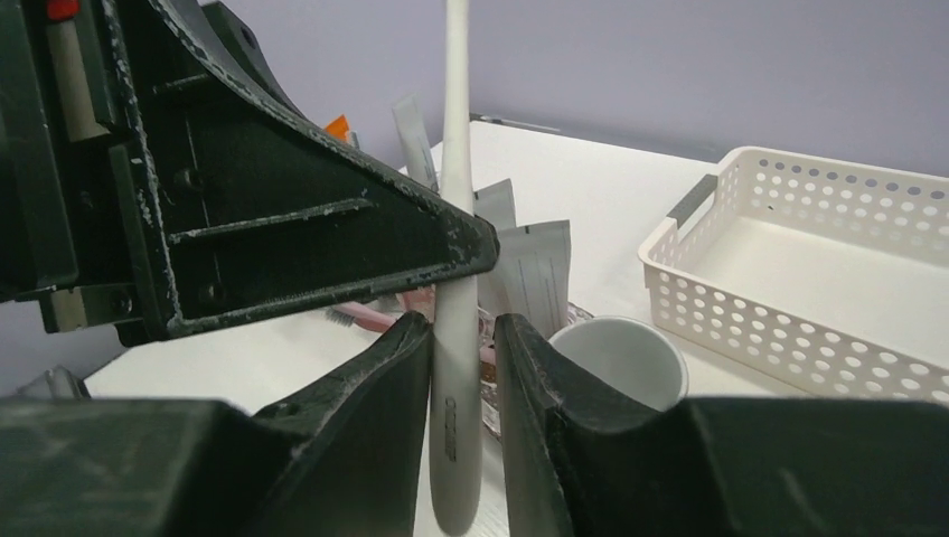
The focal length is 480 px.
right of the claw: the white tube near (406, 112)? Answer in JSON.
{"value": false}
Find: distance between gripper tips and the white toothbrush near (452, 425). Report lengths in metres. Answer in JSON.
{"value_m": 0.050}
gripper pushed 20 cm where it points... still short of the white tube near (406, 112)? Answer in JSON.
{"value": true}
